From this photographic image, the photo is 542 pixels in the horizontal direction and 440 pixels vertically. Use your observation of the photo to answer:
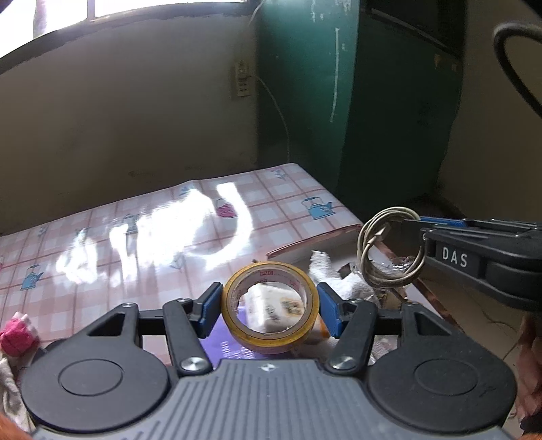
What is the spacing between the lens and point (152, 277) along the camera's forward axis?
35.3 centimetres

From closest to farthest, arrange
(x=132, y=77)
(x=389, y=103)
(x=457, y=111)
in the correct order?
(x=389, y=103) → (x=132, y=77) → (x=457, y=111)

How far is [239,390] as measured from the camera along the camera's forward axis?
0.051 metres

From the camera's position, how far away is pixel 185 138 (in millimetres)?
1036

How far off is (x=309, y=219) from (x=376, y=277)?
287 mm

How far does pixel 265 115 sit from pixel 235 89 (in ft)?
0.615

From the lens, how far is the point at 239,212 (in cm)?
48.0

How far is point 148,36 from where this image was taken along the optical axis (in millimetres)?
681

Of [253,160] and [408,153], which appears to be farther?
[253,160]

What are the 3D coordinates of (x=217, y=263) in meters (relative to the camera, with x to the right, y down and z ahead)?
(-0.082, 0.050, 0.383)

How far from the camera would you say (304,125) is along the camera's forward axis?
85.3 centimetres

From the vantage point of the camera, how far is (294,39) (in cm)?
70.3

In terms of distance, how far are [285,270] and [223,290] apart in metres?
0.040

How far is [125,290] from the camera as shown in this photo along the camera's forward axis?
0.329 m

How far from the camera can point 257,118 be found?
1146mm

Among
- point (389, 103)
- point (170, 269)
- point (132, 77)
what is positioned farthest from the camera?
point (132, 77)

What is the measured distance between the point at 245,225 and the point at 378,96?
58.5 cm

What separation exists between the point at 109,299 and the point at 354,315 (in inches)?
14.22

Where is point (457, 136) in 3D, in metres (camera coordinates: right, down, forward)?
(0.948, -0.483, 0.967)

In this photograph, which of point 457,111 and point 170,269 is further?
point 457,111

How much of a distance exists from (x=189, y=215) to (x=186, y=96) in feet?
2.413

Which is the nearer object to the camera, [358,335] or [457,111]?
[358,335]

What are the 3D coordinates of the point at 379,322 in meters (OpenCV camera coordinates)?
(0.043, 0.036, 0.090)
